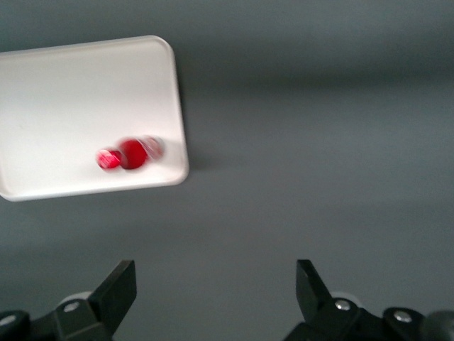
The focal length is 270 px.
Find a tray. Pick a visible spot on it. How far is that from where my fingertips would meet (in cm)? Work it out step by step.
Where the fingertips would meet: pixel (213, 264), depth: about 15.5 cm
Tray: pixel (73, 99), depth: about 49.8 cm
Ahead = object depth - fingertip depth = 49.8 - 15.5 = 34.3 cm
Right of the fingertips: about -27.8 cm
Down from the fingertips: about -18.5 cm
Distance = sqrt(ahead^2 + right^2 + down^2) = sqrt(34.3^2 + (-27.8)^2 + (-18.5)^2) = 47.9 cm
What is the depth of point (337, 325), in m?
0.084
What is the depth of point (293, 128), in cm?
51.1
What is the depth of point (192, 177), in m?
0.522
